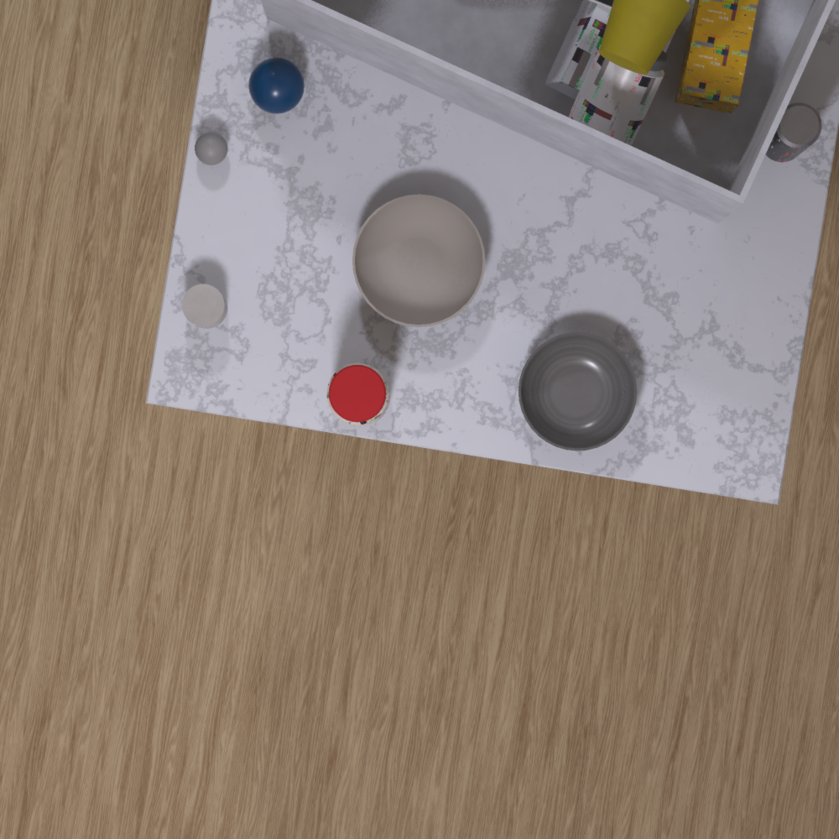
[INFO] the ball located at (211, 148) width estimate: 0.04 meters
[INFO] the jar located at (617, 97) distance from lens: 2.70 meters
[INFO] the bowl located at (419, 260) measured width: 0.16 meters
[INFO] distance the bowl located at (419, 260) to the jar located at (617, 97): 0.32 meters
